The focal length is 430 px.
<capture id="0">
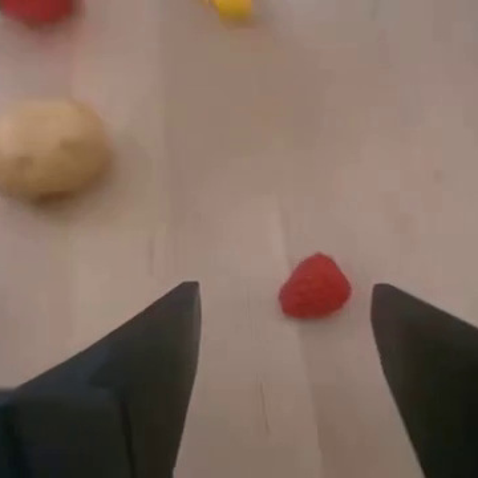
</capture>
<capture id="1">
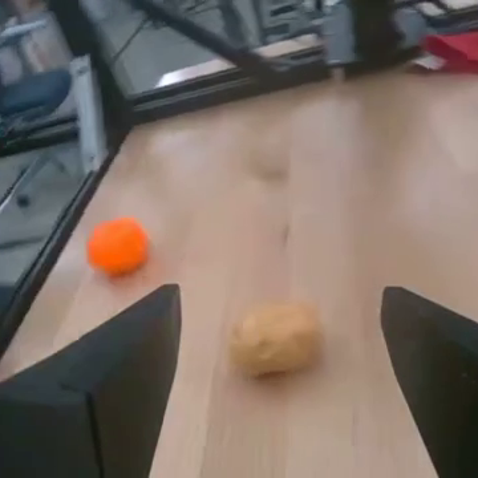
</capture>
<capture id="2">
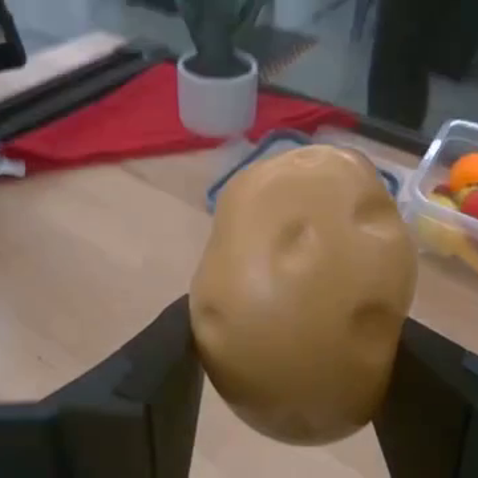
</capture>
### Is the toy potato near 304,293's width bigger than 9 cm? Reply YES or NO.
NO.

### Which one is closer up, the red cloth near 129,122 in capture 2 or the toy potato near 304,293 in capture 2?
toy potato

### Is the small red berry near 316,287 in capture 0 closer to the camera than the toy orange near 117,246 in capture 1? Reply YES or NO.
YES.

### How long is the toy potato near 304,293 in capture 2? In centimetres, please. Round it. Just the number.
6

